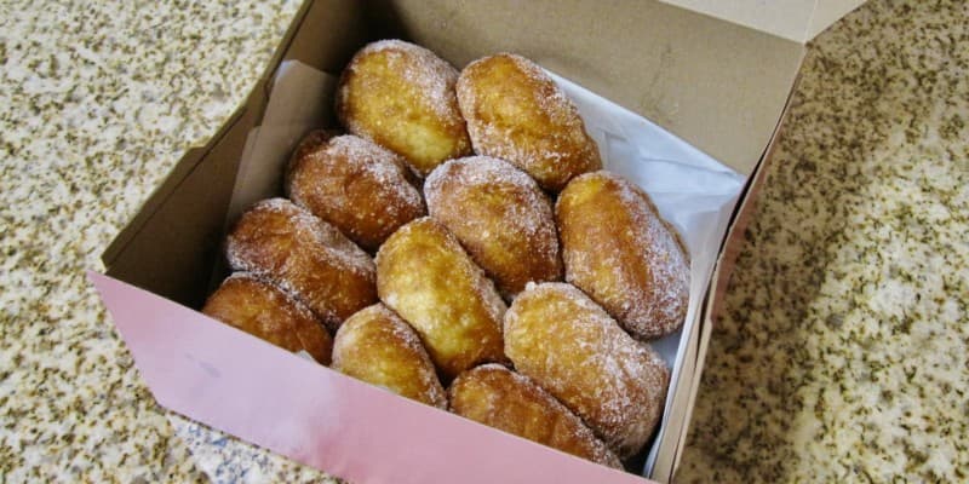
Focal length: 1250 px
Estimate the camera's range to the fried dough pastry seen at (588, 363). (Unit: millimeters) 643 mm
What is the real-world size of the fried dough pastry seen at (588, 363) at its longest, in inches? 3.9 in
